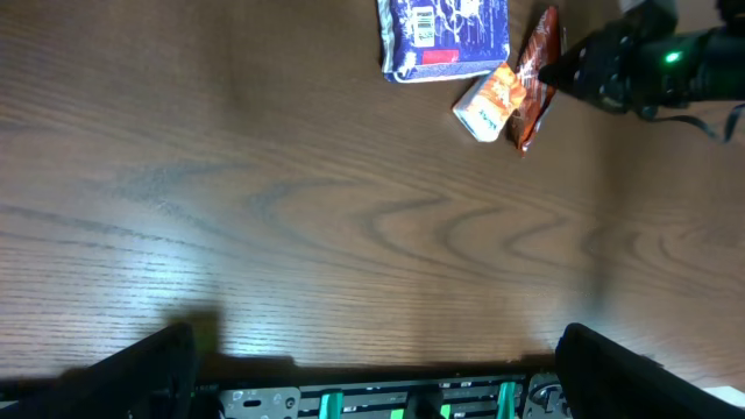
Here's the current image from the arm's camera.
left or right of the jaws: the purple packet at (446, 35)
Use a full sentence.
In this image, the purple packet at (446, 35) sits on the gripper's right.
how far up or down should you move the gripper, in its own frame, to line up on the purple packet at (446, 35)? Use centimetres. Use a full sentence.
For the arm to point straight at the purple packet at (446, 35), its up/down shift in the gripper's frame is 6.4 centimeters up.
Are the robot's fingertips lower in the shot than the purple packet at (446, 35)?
Yes.
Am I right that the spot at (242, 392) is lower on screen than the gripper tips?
Yes.
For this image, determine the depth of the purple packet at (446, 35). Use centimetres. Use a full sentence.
The picture puts the purple packet at (446, 35) at a depth of 34.7 centimeters.
